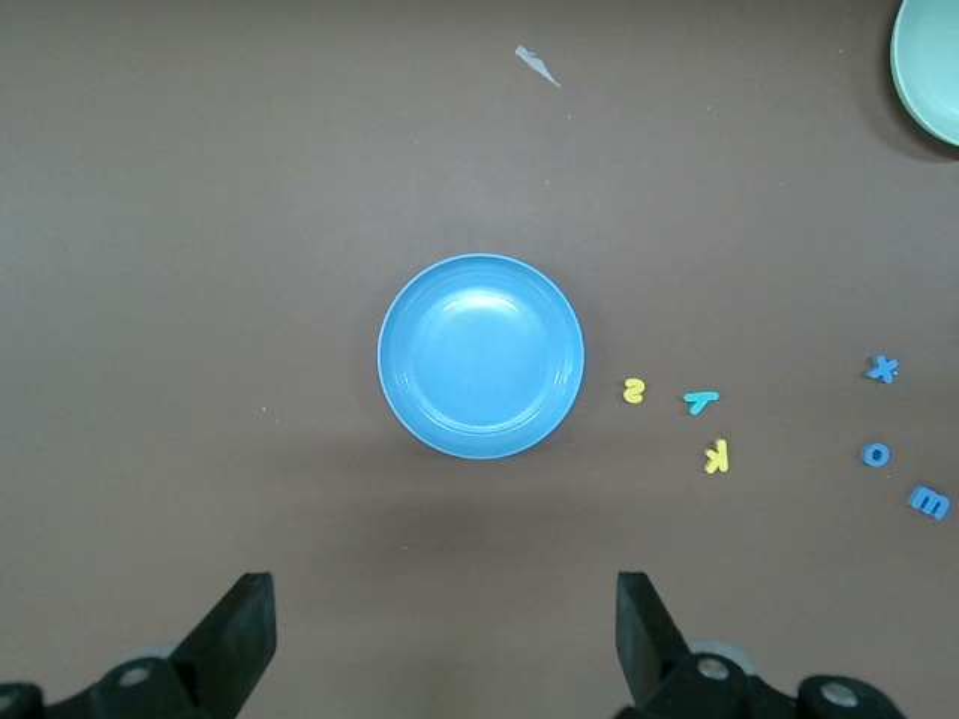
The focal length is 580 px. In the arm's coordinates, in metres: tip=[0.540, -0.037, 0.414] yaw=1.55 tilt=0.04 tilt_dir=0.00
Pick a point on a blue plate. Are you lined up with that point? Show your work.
Blue plate: at (481, 337)
Going straight down, the gripper lands at: (473, 376)
Error right in the image: about 0.009 m
Error up in the image: about 0.038 m
Image right, in the arm's axes = (cos(yaw), sin(yaw)) = (cos(1.55), sin(1.55)) = (0.021, 1.000)
Image up, in the arm's axes = (-sin(yaw), cos(yaw)) = (-1.000, 0.021)
Move = error right * image right + error up * image up = 0.009 * (0.021, 1.000) + 0.038 * (-1.000, 0.021) = (-0.038, 0.010) m
Target = tip + move = (0.540, -0.037) + (-0.038, 0.010) = (0.502, -0.027) m
Distance to move = sqrt((-0.038)^2 + 0.010^2) = 0.039 m
Lined up (within 0.02 m)? 0.039 >= 0.02, so no
